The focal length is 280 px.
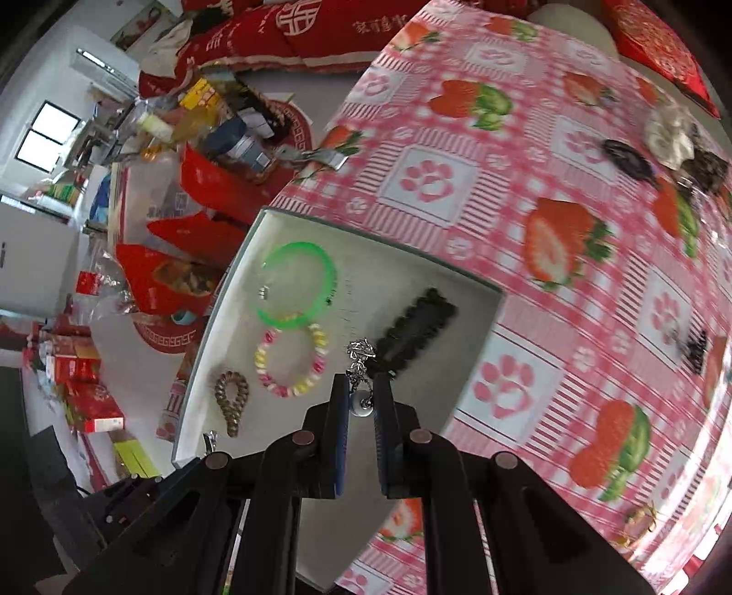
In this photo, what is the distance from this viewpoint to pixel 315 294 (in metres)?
0.23

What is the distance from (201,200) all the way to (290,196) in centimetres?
19.9

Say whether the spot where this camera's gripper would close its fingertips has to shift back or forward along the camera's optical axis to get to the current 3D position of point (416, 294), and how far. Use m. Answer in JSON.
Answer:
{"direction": "forward", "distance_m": 0.076}

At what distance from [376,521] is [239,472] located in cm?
16.2

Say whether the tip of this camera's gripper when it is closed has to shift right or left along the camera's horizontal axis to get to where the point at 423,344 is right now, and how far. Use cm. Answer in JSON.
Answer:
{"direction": "right", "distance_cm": 4.4}

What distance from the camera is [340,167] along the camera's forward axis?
25.6 cm

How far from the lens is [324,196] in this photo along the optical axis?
25.7cm

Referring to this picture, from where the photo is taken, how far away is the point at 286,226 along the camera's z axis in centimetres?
24.5

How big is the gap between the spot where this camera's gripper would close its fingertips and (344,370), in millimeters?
87

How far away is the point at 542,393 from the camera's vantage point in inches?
6.61

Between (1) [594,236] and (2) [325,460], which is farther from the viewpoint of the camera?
(1) [594,236]

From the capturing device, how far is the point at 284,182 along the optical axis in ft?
1.74

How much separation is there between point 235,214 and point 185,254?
0.565 ft

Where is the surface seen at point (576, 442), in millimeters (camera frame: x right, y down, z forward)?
(167, 100, 151)

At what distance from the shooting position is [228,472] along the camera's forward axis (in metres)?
0.06

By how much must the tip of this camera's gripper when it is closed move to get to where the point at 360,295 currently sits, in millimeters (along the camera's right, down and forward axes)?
(0, -50, 91)

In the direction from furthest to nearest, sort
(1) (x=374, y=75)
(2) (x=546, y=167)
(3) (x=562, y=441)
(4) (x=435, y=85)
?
(1) (x=374, y=75) → (4) (x=435, y=85) → (2) (x=546, y=167) → (3) (x=562, y=441)

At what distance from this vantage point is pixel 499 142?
0.664 feet

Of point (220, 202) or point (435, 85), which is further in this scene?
point (220, 202)

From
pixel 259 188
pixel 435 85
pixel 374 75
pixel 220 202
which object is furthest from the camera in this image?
pixel 259 188

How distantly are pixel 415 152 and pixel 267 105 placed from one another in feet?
1.44

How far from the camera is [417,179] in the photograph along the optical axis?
22.3 cm

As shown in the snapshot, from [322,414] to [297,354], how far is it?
145 mm

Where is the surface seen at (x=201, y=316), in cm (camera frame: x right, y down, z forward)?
(-35.1, 1.0, 55.7)

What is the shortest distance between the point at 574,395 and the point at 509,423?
5.6 cm

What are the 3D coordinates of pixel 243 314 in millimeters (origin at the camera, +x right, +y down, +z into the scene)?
(-112, 2, 257)

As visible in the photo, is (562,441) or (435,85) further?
(435,85)
